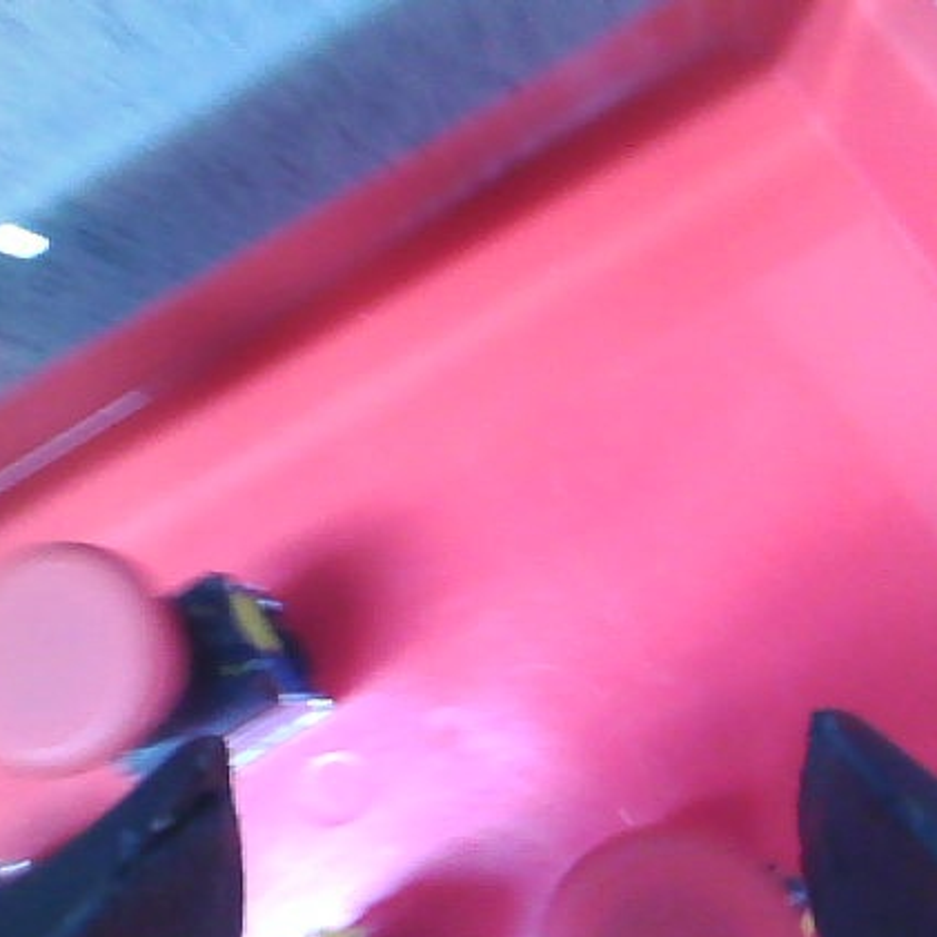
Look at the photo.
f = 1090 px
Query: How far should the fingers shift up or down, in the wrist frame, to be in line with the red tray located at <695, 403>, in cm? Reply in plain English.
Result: To bring the jaws onto the red tray located at <695, 403> vertically in the wrist view, the gripper should travel 0.8 centimeters up.
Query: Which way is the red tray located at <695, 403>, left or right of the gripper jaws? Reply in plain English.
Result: The red tray located at <695, 403> lies to the gripper's right.
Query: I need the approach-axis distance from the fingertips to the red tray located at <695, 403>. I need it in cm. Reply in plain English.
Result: The remaining forward travel before the fingers are even with the red tray located at <695, 403> is 13.6 centimeters.
